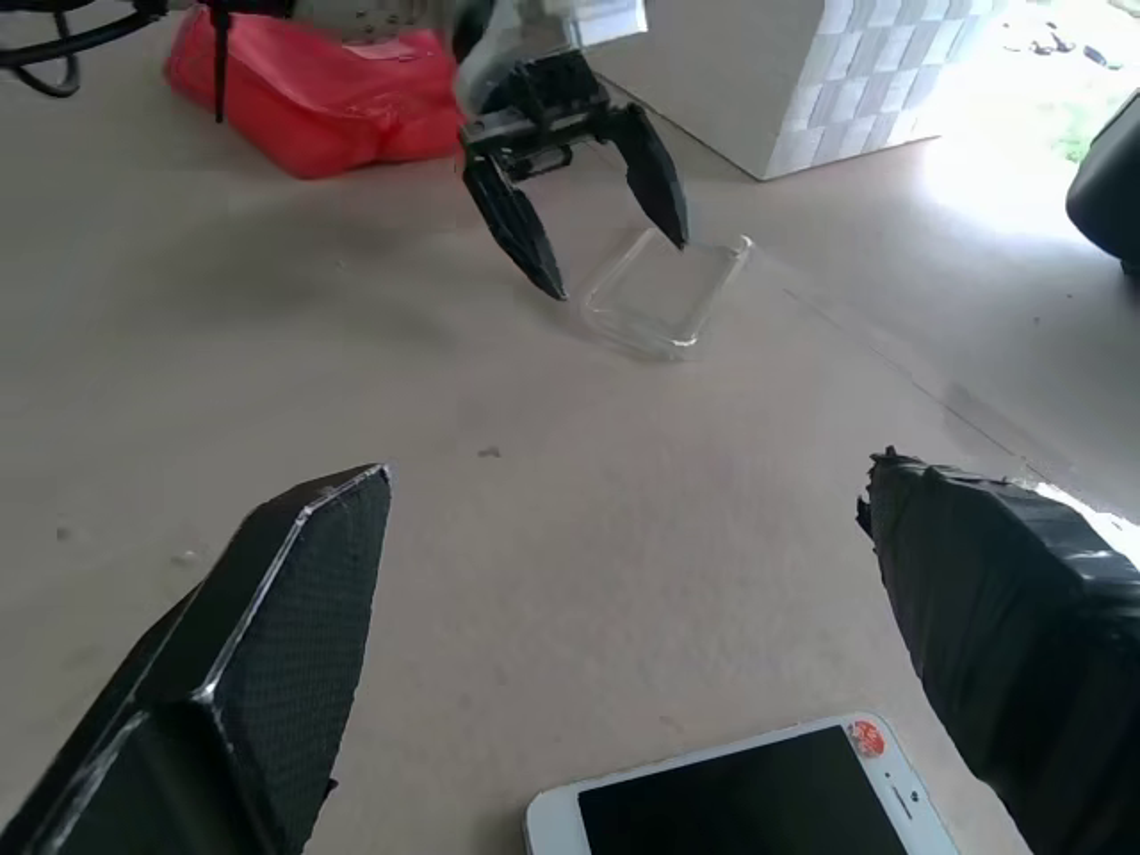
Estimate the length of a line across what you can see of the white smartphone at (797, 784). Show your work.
Actual size ≈ 10.2 cm
Edges: (572, 784), (921, 784)
Apparent size = 921 - 572 = 349 px
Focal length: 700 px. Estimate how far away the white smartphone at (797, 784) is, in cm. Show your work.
Depth = focal length × actual size / apparent size = 700 × 10.2 / 349 = 20.5 cm
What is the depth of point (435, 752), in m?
0.20
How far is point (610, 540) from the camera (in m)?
0.26
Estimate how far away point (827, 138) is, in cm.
46.6
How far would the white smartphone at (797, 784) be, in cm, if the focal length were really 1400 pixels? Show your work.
Depth = focal length × actual size / apparent size = 1400 × 10.2 / 349 = 40.9 cm
